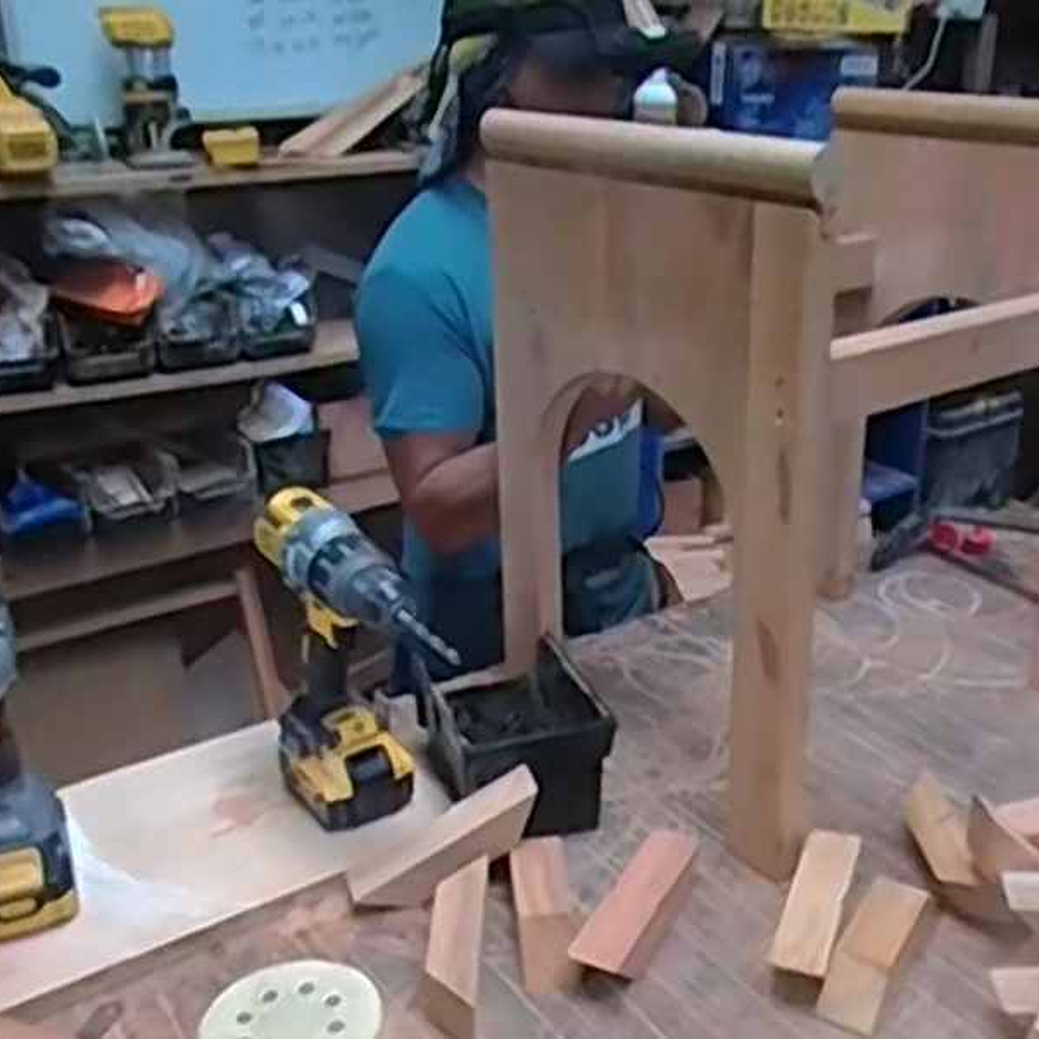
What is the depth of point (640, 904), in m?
0.945
